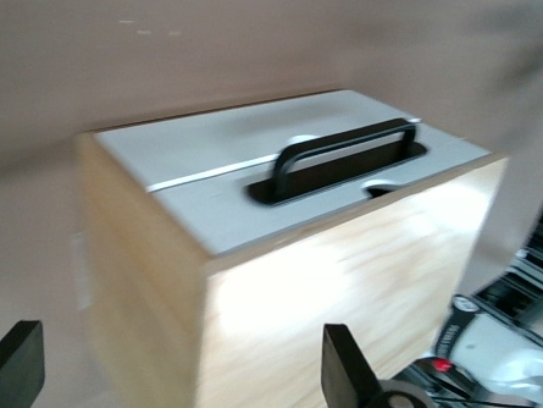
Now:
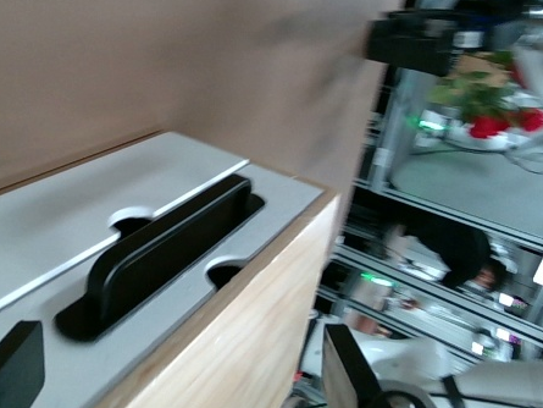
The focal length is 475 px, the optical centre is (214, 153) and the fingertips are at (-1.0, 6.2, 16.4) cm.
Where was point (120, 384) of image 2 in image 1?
[285, 233]
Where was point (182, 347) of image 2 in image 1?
[336, 224]
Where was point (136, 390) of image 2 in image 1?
[296, 238]
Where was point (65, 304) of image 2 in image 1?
[252, 182]
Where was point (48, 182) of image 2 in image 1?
[248, 109]
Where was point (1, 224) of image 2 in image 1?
[214, 129]
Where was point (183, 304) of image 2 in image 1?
[341, 202]
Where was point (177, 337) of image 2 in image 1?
[333, 218]
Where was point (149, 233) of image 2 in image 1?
[320, 142]
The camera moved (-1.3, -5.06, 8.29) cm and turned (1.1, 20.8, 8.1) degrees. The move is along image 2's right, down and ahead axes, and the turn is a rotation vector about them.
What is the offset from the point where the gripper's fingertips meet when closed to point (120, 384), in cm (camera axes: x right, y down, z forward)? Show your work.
Same point in image 1: (285, 233)
Lens distortion: small
Corrected for the turn = (285, 233) rotated by (-1.1, -20.8, -8.1) degrees = (123, 245)
Shift in y = 245 - 384 = -139 px
Pixels from centre = 245 - 153 = 92 px
Depth = (focal length · move down - pixels from centre · move ahead) / shift = (475 · (-5.06) - 92 · 8.29) / (-139) = (-2403.5 - 762.68) / (-139) = -3166.18 / (-139) = 22.8 cm
Right of the camera = (x - centre x) · depth / focal length = (120 - 214) · 22.8 / 475 = -4.5 cm
Down from the camera = (y - centre y) · depth / focal length = (384 - 153) · 22.8 / 475 = 11.1 cm
Offset = (right, down, depth) - fingertips = (-4.5, 11.1, 22.8) - (-1.0, 6.2, 16.4) = (-3.5, 4.9, 6.4) cm
Would the fingertips close on that exact spot? no
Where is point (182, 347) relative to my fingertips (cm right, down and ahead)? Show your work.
Same point in image 1: (336, 224)
Lens distortion: small
Corrected for the turn = (336, 224) rotated by (-1.1, -20.8, -8.1) degrees = (171, 226)
Shift in y = 226 - 347 = -121 px
Pixels from centre = 226 - 153 = 73 px
Depth = (focal length · move down - pixels from centre · move ahead) / shift = (475 · (-5.06) - 73 · 8.29) / (-121) = (-2403.5 - 605.17) / (-121) = -3008.67 / (-121) = 24.9 cm
Right of the camera = (x - centre x) · depth / focal length = (182 - 214) · 24.9 / 475 = -1.7 cm
Down from the camera = (y - centre y) · depth / focal length = (347 - 153) · 24.9 / 475 = 10.2 cm
Offset = (right, down, depth) - fingertips = (-1.7, 10.2, 24.9) - (-1.0, 6.2, 16.4) = (-0.7, 4.0, 8.5) cm
Would the fingertips close on that exact spot? no
